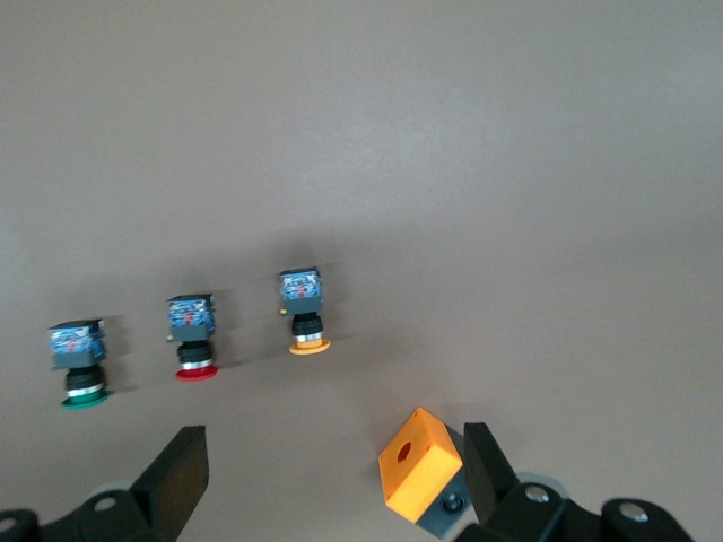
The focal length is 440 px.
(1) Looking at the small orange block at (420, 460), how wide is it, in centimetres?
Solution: 9.0
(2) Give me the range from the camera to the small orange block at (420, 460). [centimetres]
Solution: 38.1
